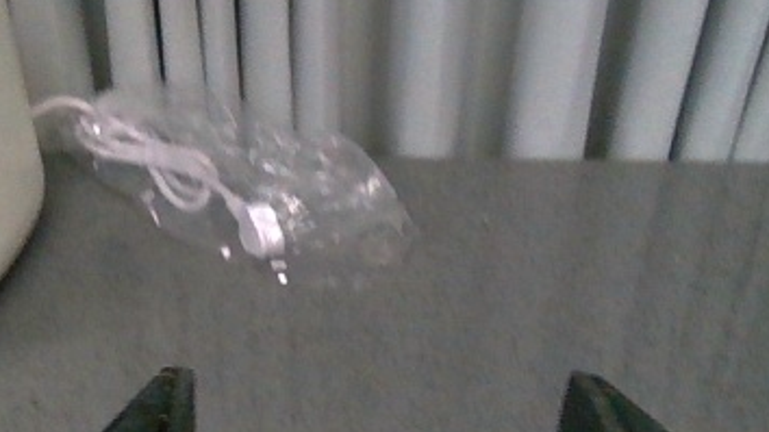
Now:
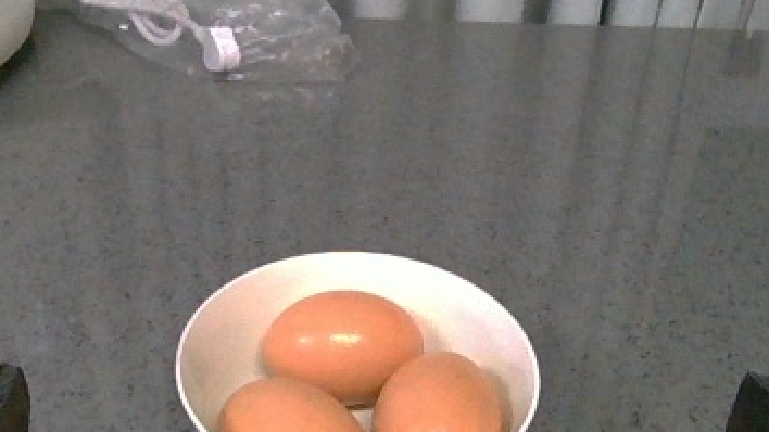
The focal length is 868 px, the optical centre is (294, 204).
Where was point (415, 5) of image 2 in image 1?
[462, 136]
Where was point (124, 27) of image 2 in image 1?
[145, 187]
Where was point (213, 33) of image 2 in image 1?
[253, 215]
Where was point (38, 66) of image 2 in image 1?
[50, 249]
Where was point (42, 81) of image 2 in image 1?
[56, 274]
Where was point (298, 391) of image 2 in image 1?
out of view
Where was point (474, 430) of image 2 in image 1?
out of view
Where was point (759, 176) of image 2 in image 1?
out of view
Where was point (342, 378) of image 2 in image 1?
out of view
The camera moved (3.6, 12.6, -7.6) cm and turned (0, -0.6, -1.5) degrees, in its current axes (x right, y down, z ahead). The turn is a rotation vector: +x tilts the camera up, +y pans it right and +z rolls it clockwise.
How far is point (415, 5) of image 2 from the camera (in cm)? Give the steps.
Match in image 1: (462, 136)
Lens distortion: small
Corrected for the turn = (462, 136) rotated by (0, 0.6, 1.5) degrees = (473, 140)
Parallax in y = 140 - 5 = 135 px
Pixels from centre = 140 - 204 = -64 px
Depth = (focal length * move down - pixels from centre * move ahead) / parallax = (868 * 12.6 - (-64) * (-7.6)) / 135 = (10936.8 - 486.4) / 135 = 10450.4 / 135 = 77.4 cm
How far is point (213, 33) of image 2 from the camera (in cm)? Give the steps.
Match in image 1: (253, 215)
Lens distortion: small
Corrected for the turn = (253, 215) rotated by (0, 0.6, 1.5) degrees = (262, 214)
Parallax in y = 214 - 33 = 181 px
Pixels from centre = 214 - 204 = 10 px
Depth = (focal length * move down - pixels from centre * move ahead) / parallax = (868 * 12.6 - 10 * (-7.6)) / 181 = (10936.8 - (-76)) / 181 = 11012.8 / 181 = 60.8 cm
